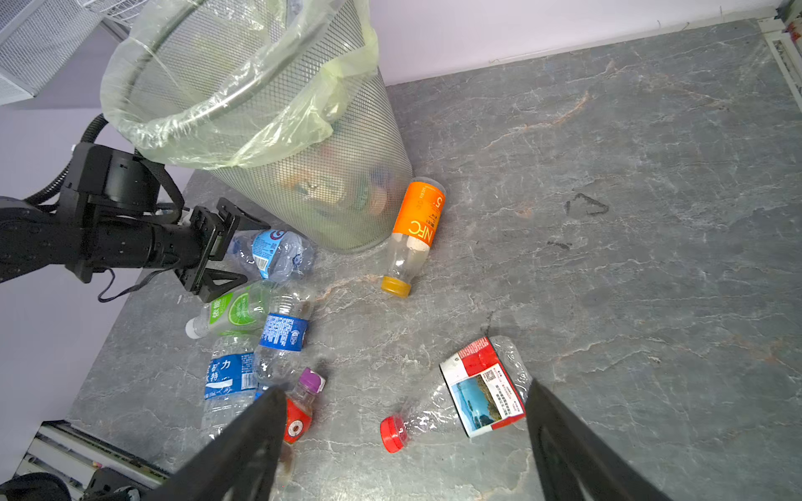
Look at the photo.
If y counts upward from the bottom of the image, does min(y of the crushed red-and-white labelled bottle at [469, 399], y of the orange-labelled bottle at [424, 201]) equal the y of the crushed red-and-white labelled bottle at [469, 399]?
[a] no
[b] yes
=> [b]
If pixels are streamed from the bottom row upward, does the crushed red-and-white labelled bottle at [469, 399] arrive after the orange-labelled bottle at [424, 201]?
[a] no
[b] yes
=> [a]
